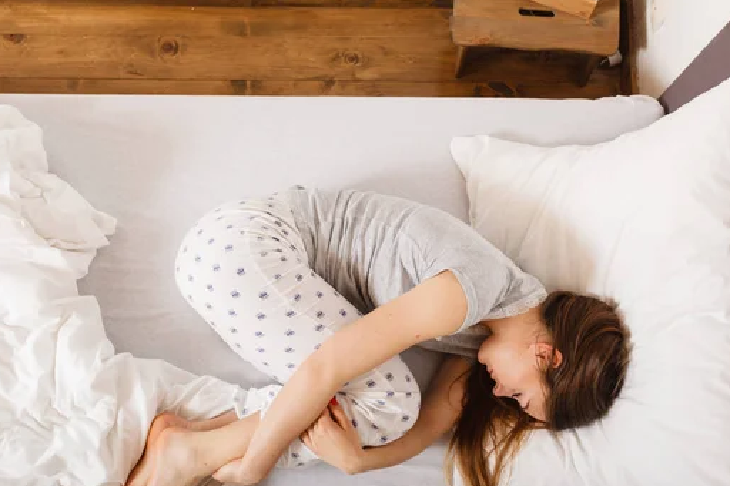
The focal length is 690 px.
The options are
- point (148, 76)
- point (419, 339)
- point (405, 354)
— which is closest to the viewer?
point (419, 339)

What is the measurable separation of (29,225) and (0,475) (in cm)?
44

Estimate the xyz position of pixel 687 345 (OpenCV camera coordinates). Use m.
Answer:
(0.52, 0.17, 1.11)

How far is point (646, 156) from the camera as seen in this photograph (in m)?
1.24

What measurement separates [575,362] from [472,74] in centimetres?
102

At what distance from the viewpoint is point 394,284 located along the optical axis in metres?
1.22

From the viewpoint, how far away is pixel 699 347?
1107mm

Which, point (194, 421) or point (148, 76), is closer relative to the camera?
point (194, 421)

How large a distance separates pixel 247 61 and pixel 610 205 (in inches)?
42.4

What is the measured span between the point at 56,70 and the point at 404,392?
51.7 inches

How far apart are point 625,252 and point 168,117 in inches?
38.3

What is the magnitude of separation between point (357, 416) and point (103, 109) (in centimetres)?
87

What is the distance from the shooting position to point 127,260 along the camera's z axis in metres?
1.36

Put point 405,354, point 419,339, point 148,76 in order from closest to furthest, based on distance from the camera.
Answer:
point 419,339 < point 405,354 < point 148,76

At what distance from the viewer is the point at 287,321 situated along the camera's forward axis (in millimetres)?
1168

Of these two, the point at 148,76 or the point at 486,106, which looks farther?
the point at 148,76

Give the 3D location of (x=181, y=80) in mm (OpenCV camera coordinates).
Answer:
(-493, -437, 1851)

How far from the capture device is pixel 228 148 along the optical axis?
1465 millimetres

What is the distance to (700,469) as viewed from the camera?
106 centimetres

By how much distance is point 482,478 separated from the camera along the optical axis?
1187 mm

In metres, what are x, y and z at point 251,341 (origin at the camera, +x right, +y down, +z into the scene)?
(-0.20, 0.17, 1.20)

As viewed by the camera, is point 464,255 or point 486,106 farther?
point 486,106

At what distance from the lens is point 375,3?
1933mm
